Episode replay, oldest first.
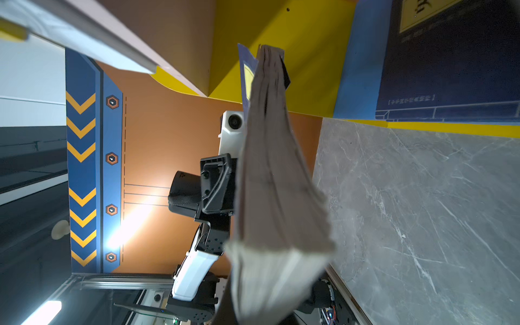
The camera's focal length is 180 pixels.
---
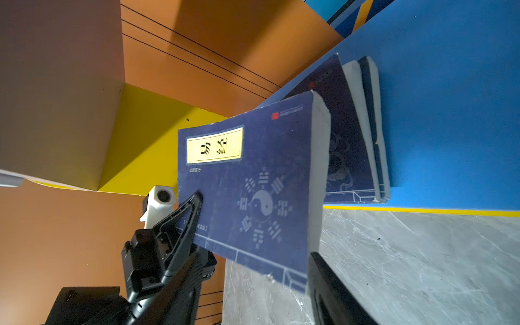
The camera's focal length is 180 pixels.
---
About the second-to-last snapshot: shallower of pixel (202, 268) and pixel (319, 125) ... Pixel (202, 268).
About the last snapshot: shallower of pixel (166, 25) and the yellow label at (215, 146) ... The yellow label at (215, 146).
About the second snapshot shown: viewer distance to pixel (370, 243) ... 300mm.
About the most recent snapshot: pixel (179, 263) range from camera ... 197mm.
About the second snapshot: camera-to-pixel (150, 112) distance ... 381mm.
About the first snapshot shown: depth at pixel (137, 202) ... 740mm.
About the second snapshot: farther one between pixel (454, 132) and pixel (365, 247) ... Pixel (365, 247).
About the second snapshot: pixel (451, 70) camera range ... 146mm.
